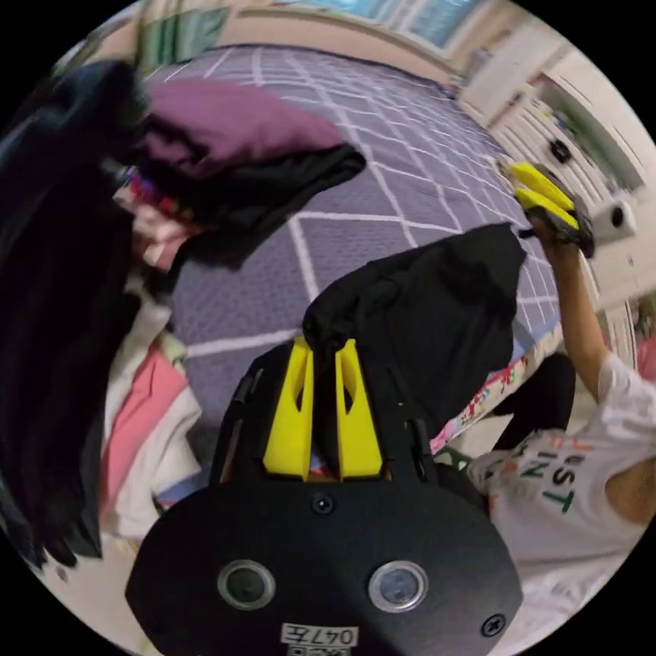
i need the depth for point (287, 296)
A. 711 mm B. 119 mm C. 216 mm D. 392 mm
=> C. 216 mm
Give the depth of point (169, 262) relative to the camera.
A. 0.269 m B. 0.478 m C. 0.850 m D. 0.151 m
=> D. 0.151 m
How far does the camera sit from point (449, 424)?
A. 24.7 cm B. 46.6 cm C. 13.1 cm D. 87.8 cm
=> A. 24.7 cm
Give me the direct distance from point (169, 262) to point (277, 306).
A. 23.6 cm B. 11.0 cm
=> B. 11.0 cm
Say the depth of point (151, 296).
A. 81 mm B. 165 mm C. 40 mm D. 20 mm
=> B. 165 mm
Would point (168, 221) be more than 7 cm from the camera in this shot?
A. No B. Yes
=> B. Yes
